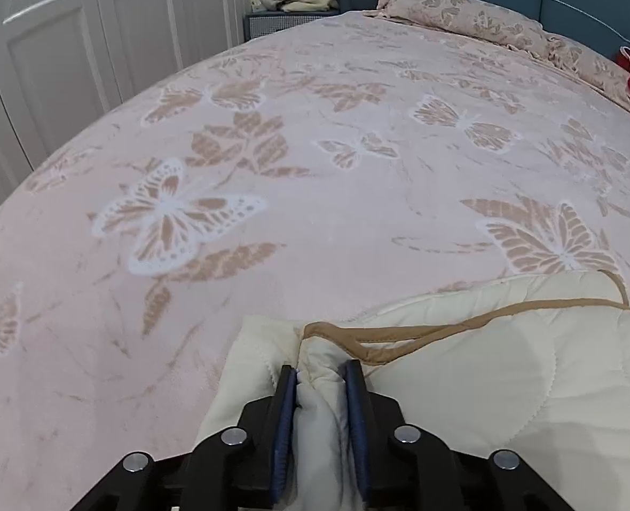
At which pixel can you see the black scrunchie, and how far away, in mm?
I can't find the black scrunchie in this picture.
Ranking point [87, 79] and the butterfly bedspread at [321, 220] by distance from the camera, which comes out farther? Answer in a sentence.
I'd go with point [87, 79].
which of point [370, 444] and point [451, 417] does the camera see from farther away
Answer in a sentence.
Point [451, 417] lies farther out.
